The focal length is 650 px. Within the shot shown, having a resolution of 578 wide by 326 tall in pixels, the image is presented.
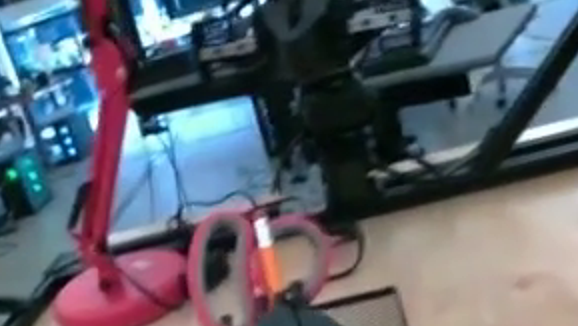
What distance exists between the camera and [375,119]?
0.699 meters

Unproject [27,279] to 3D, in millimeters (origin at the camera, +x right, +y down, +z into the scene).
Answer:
(-1406, 621, 3325)

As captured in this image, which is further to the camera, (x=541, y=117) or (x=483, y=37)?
(x=483, y=37)

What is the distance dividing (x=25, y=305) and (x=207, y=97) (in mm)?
310

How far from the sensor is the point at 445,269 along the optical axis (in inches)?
21.64

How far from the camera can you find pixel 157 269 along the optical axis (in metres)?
0.641

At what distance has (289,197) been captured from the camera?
0.782 meters

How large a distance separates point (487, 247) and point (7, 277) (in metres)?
3.404

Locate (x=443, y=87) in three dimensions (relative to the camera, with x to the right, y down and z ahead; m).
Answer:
(0.246, -0.120, 1.091)

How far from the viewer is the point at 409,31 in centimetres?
52.9

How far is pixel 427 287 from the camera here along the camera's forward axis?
52.9cm

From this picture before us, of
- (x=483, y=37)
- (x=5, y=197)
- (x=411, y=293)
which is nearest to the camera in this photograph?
(x=411, y=293)

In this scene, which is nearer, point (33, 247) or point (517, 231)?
point (517, 231)

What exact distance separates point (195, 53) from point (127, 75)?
7.8 cm

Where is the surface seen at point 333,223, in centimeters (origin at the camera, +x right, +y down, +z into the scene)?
(4.5, 6.5, 69.8)

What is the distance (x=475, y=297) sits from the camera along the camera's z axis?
0.494 metres

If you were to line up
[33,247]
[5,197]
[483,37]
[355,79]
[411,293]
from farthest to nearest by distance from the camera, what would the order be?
[5,197]
[33,247]
[483,37]
[355,79]
[411,293]

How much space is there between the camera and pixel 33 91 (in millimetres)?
4563

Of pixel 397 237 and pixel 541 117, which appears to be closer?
pixel 397 237

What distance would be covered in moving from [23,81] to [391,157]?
4411 mm

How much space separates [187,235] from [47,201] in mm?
4071

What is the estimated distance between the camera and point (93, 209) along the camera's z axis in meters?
0.577

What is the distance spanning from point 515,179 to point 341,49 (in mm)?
285
